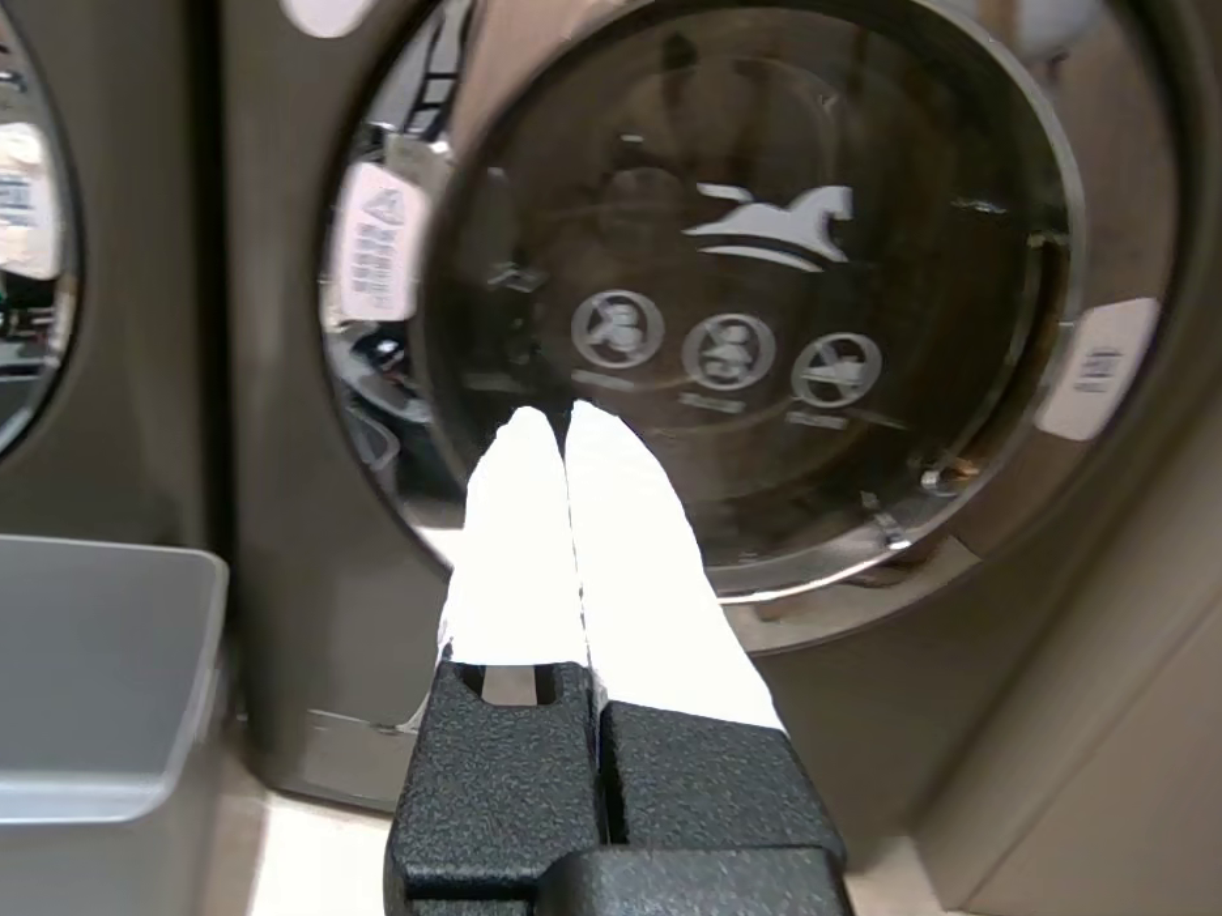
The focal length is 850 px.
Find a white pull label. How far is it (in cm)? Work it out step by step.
Position in the image: (1118, 324)
Endpoints: (1067, 438), (1128, 301)
Size in the image = sqrt((1128 - 1067)^2 + (438 - 301)^2) = 150 px
True size: about 9.5 cm
Distance = focal length * true size / size in the image = 850 * 9.5 / 150 = 53.8 cm
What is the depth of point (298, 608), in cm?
72.1
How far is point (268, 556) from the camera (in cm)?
70.2
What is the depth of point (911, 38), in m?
0.463
